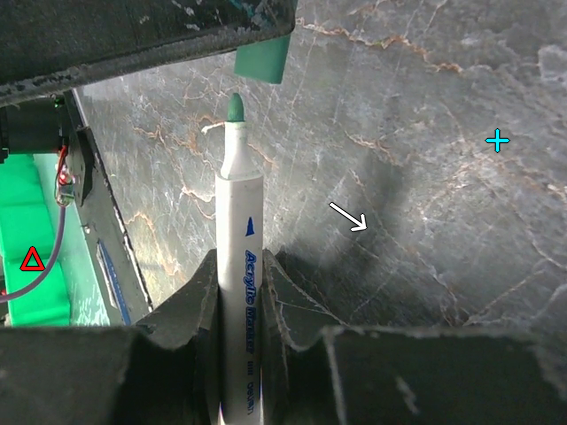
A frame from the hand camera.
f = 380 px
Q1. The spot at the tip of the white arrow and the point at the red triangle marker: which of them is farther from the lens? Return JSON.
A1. {"estimate": "point at the red triangle marker"}

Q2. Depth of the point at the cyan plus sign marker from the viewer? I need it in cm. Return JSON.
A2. {"estimate_cm": 8.5}

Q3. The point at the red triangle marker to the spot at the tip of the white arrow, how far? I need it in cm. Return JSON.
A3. {"estimate_cm": 63.7}

